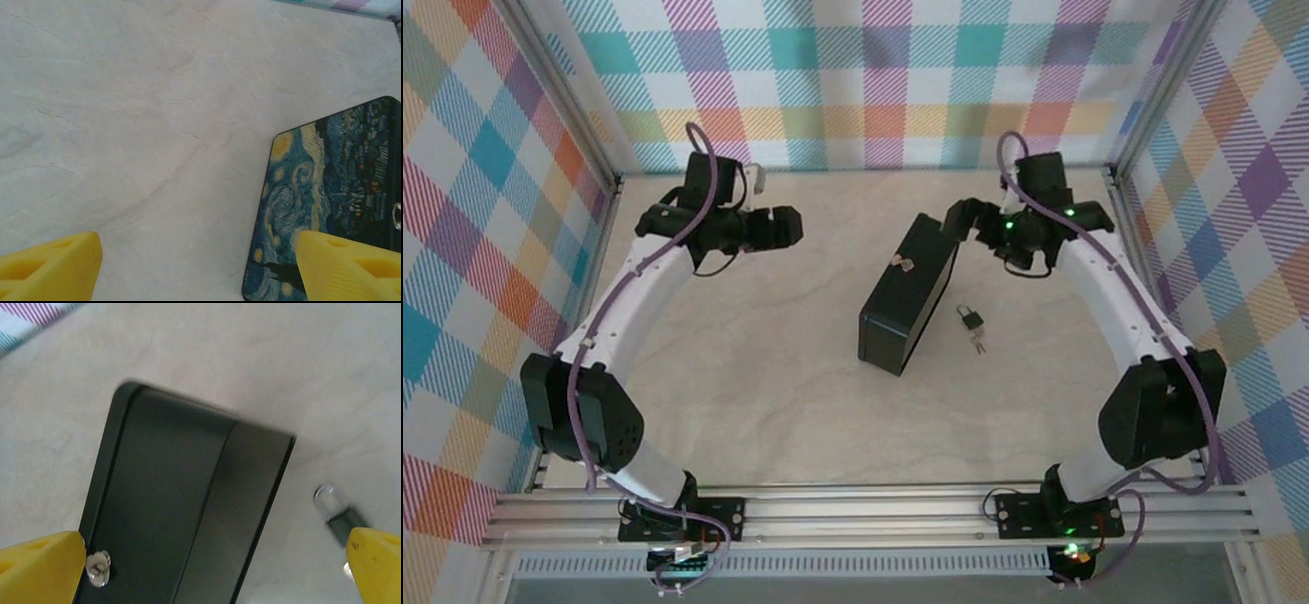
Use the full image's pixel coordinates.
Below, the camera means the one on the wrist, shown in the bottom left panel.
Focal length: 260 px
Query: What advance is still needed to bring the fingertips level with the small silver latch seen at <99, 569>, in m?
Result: 0.047
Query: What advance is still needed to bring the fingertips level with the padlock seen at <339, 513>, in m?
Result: 0.133
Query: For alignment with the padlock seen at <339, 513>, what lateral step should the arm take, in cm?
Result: 12.4 to the right
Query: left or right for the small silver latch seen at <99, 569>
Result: left
